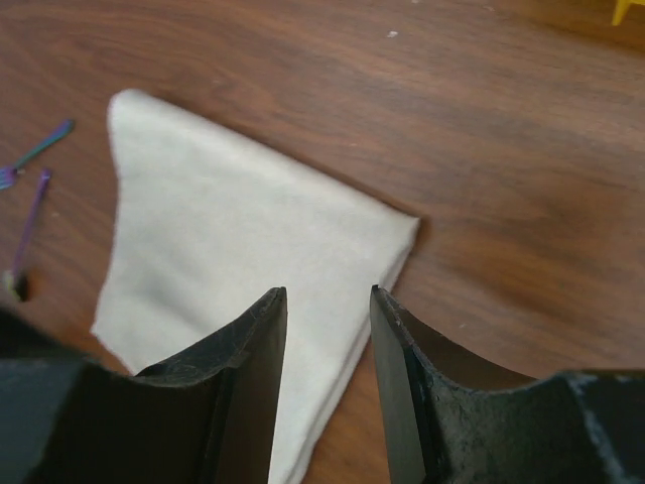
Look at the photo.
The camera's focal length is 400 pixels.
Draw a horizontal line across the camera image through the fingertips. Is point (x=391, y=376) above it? no
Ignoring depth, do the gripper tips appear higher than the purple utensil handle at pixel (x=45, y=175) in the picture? no
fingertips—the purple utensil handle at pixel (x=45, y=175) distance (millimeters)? 431 mm
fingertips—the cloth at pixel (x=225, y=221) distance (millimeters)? 165 mm
